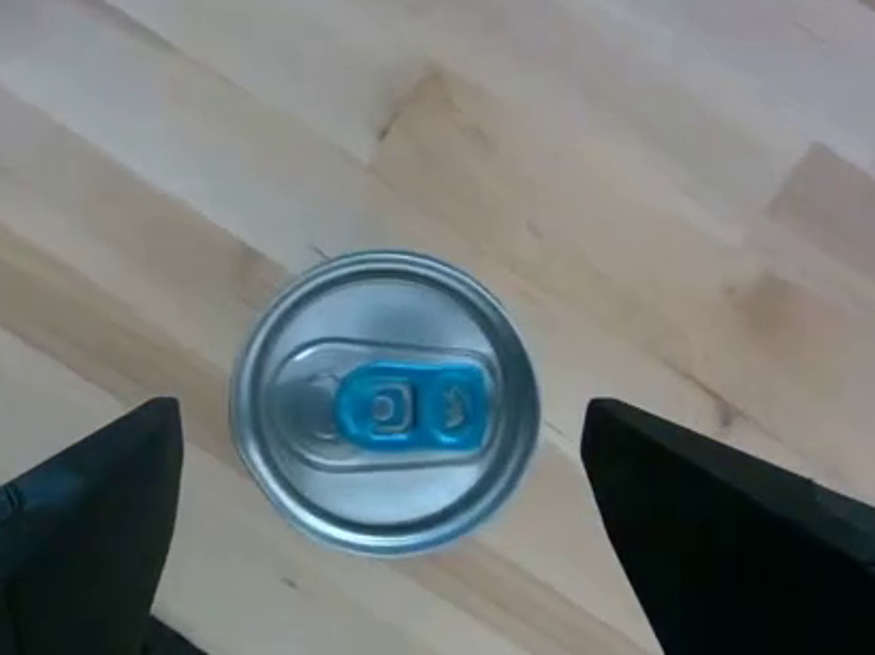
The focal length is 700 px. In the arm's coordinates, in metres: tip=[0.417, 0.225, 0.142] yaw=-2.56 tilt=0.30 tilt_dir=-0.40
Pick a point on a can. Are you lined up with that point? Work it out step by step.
Can: at (385, 387)
Where the gripper would land: (408, 424)
Gap right in the picture ≈ -0.004 m
Gap up in the picture ≈ 0.006 m
Picture right, in the arm's axes = (cos(yaw), sin(yaw)) = (cos(-2.56), sin(-2.56)) = (-0.836, -0.549)
Picture up, in the arm's axes = (-sin(yaw), cos(yaw)) = (0.549, -0.836)
Move = gap right × picture right + gap up × picture up = -0.004 × (-0.836, -0.549) + 0.006 × (0.549, -0.836) = (0.007, -0.003) m
Goal = tip + move = (0.417, 0.225) + (0.007, -0.003) = (0.424, 0.222) m
Length of the move = √(0.007² + (-0.003)²) = 0.008 m
Lined up (within 0.02 m)? 0.008 < 0.02, so yes
